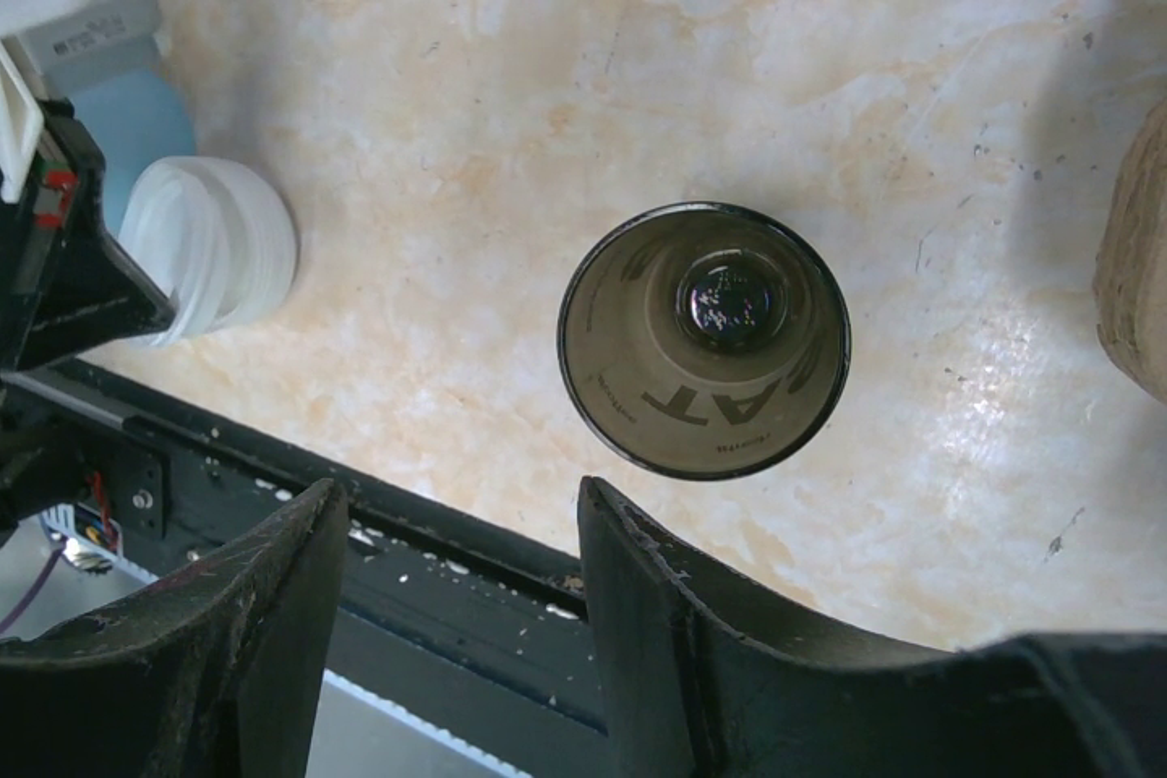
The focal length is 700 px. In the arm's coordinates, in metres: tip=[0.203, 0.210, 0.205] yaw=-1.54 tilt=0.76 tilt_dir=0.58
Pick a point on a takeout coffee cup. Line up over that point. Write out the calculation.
Takeout coffee cup: at (704, 337)
Spot straight below the gripper: (617, 377)
Gap right in the picture ≈ 0.020 m
Gap up in the picture ≈ 0.007 m
Picture right, in the arm's axes = (cos(yaw), sin(yaw)) = (cos(-1.54), sin(-1.54)) = (0.031, -1.000)
Picture up, in the arm's axes = (-sin(yaw), cos(yaw)) = (1.000, 0.031)
Move = gap right · picture right + gap up · picture up = 0.020 · (0.031, -1.000) + 0.007 · (1.000, 0.031) = (0.008, -0.020) m
Goal = tip + move = (0.203, 0.210) + (0.008, -0.020) = (0.211, 0.190) m
Length of the move = √(0.008² + (-0.020)²) = 0.022 m
Already lined up (within 0.02 m)? 0.022 ≥ 0.02, so no
